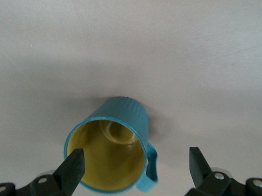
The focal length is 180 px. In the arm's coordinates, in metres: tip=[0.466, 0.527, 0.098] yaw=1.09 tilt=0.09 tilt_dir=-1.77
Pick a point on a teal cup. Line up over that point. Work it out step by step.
Teal cup: at (113, 152)
Going straight down, the gripper lands at: (143, 130)
Gap right in the picture ≈ -0.042 m
Gap up in the picture ≈ -0.040 m
Picture right, in the arm's axes = (cos(yaw), sin(yaw)) = (cos(1.09), sin(1.09)) = (0.462, 0.887)
Picture up, in the arm's axes = (-sin(yaw), cos(yaw)) = (-0.887, 0.462)
Move = gap right * picture right + gap up * picture up = -0.042 * (0.462, 0.887) + (-0.040) * (-0.887, 0.462) = (0.016, -0.056) m
New position = tip + move = (0.466, 0.527) + (0.016, -0.056) = (0.482, 0.471) m
Length of the move = sqrt(0.016^2 + (-0.056)^2) = 0.058 m
Lined up before the move (within 0.02 m)? 0.058 >= 0.02, so no
